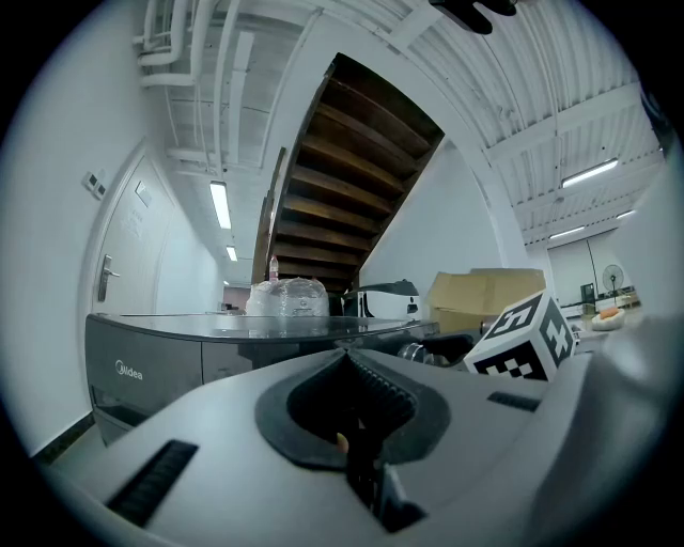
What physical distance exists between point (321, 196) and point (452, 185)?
1.275 m

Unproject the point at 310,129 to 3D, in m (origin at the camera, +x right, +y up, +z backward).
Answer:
(-0.246, 1.123, -1.021)

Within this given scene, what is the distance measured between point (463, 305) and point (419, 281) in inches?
38.11

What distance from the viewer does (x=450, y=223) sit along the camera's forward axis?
128.4 centimetres

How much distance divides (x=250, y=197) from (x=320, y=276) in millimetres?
1618

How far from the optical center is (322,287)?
3.780ft

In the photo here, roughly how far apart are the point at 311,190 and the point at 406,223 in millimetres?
1083

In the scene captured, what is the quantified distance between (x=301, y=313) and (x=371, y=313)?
0.570 m

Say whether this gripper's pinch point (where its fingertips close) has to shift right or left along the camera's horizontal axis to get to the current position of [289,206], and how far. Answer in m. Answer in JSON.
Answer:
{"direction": "left", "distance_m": 0.478}

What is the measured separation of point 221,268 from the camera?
370.9 cm

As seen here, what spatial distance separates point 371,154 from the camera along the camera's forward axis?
50.47 inches

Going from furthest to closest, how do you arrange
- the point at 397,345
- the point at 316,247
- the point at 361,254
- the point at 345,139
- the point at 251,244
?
the point at 251,244
the point at 361,254
the point at 316,247
the point at 345,139
the point at 397,345

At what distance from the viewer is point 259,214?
8.363 ft

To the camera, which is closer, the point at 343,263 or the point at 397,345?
the point at 397,345

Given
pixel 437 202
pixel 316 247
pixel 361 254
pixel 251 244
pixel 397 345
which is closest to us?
pixel 397 345

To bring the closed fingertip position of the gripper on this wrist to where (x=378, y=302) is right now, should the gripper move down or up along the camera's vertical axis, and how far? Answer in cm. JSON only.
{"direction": "down", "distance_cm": 20.0}

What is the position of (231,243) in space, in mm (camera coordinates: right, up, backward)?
(-2684, 688, -3458)

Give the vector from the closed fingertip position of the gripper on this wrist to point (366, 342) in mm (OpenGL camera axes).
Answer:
(19, -25, -58)

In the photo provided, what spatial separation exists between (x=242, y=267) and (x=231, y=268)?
0.291 meters

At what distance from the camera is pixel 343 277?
2.320 meters

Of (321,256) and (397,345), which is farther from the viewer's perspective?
(321,256)

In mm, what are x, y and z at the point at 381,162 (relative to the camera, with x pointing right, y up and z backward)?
(385, 1059, -1375)

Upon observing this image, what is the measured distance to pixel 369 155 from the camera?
1291 mm

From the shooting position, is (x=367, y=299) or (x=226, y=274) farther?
(x=226, y=274)

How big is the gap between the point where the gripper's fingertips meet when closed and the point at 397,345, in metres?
0.110

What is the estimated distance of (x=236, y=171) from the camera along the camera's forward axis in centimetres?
164.9

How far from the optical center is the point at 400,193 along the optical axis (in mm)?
1625
